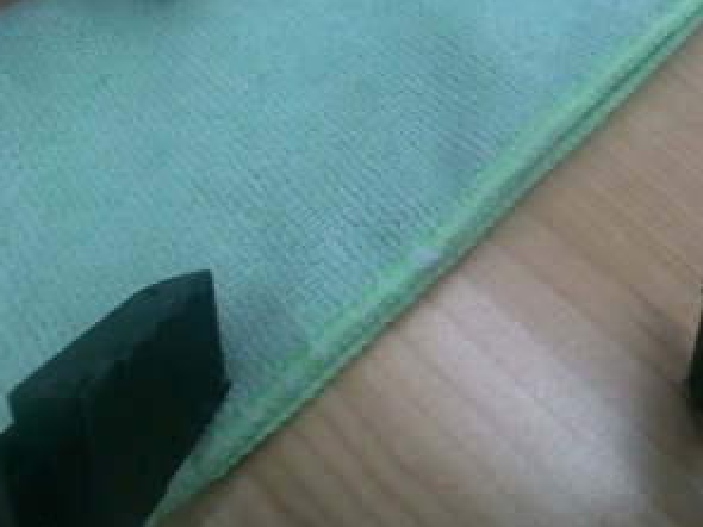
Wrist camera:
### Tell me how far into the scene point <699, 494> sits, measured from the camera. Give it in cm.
8.3 cm

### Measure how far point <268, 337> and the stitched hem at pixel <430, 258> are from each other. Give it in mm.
34 mm

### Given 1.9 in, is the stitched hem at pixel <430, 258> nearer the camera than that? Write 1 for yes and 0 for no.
0

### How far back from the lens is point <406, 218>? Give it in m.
0.105 m

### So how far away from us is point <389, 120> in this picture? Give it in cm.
11.5 cm

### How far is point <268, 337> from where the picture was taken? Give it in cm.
9.9 cm

